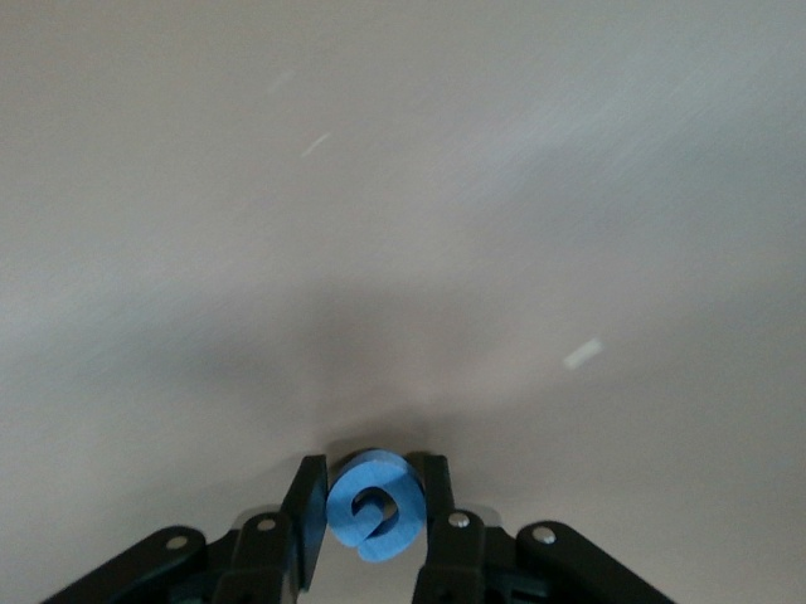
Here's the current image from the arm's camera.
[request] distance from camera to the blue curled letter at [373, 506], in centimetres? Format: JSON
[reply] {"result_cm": 14.5}
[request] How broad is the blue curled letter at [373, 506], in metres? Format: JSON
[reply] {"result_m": 0.029}
